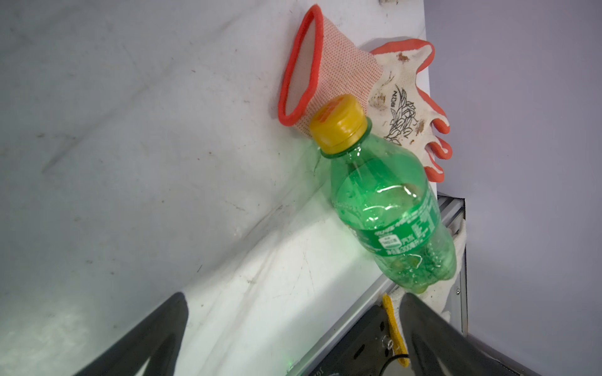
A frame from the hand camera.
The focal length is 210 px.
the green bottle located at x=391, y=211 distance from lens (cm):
11.5
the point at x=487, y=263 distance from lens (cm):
32.8
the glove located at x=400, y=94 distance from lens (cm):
17.7
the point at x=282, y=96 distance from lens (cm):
12.8
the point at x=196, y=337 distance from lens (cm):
11.9
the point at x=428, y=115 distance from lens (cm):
19.6
